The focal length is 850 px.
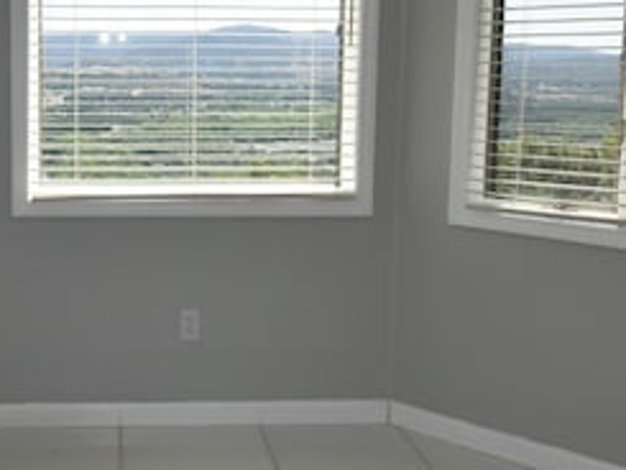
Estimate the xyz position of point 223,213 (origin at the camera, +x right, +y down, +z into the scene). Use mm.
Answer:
(-352, -87, 3250)

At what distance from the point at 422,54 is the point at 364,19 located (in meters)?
0.26

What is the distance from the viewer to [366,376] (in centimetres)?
354

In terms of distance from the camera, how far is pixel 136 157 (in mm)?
3159

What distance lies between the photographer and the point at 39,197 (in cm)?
308

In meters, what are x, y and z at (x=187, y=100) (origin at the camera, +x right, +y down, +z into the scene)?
(-0.48, -0.51, 3.17)

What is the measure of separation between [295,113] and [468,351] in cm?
111

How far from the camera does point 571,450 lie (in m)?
3.23

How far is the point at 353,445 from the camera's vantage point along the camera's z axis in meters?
3.34

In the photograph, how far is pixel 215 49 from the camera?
10.3ft

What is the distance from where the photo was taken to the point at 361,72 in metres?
3.26

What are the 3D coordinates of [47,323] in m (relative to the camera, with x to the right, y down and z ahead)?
(-1.03, 0.34, 3.20)

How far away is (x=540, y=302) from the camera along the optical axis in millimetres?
3198

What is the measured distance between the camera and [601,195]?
10.1 feet

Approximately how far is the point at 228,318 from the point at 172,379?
331mm

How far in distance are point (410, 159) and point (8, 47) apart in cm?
158

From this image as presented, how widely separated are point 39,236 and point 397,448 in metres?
1.56

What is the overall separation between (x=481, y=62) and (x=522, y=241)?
2.16ft
